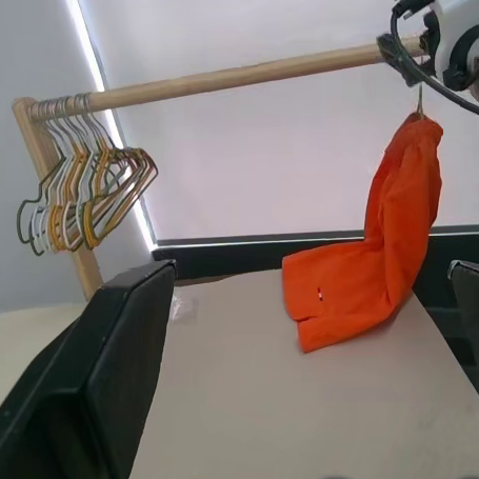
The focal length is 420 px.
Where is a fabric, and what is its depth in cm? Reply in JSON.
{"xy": [343, 288], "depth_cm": 62.3}
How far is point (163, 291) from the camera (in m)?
0.095
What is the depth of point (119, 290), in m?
0.078
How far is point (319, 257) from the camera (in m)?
0.729
